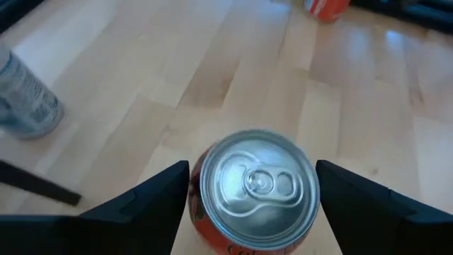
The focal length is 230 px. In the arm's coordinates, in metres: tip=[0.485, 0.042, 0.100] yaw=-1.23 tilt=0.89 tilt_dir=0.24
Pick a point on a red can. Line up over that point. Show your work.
Red can: pixel (256, 185)
Going straight down, the gripper lands at: (249, 169)
Gap right in the picture ~ 0.000 m
Gap up in the picture ~ -0.011 m
Picture right, in the arm's axes = (cos(yaw), sin(yaw)) = (cos(-1.23), sin(-1.23)) = (0.334, -0.942)
Picture up, in the arm's axes = (-sin(yaw), cos(yaw)) = (0.942, 0.334)
Move = gap right * picture right + gap up * picture up = 0.000 * (0.334, -0.942) + (-0.011) * (0.942, 0.334) = (-0.010, -0.004) m
New position = tip + move = (0.485, 0.042) + (-0.010, -0.004) = (0.475, 0.038) m
Length of the move = sqrt((-0.010)**2 + (-0.004)**2) = 0.011 m
Lined up to begin with (within 0.02 m)? 0.011 < 0.02, so yes
